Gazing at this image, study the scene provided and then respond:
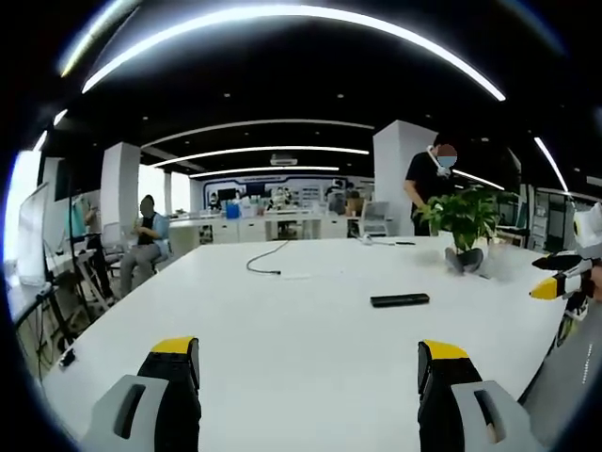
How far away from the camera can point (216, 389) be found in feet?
0.625

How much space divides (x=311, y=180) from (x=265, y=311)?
5.017m

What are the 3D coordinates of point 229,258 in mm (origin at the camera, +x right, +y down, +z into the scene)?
(-348, 62, 808)

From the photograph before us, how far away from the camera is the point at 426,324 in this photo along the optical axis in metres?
0.325

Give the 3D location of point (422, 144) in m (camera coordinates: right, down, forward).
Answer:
(2.017, -1.789, 2.845)

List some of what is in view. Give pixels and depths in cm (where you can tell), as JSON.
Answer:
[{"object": "cable", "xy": [263, 255]}, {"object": "white counter", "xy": [282, 330], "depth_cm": 34.3}]

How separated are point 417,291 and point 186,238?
325.4 centimetres

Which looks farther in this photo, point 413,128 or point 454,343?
point 413,128

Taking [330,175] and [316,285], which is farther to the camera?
[330,175]

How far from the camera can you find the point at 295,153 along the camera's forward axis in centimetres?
495.8

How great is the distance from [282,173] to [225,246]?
4506 mm

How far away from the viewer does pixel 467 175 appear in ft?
12.880

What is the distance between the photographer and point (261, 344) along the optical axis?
300 millimetres

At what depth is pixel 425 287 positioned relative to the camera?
488 millimetres

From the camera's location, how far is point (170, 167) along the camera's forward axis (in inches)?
173.65

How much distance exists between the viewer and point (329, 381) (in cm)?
22.1

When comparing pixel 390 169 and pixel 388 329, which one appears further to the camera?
pixel 390 169

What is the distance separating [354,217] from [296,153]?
303.3 cm
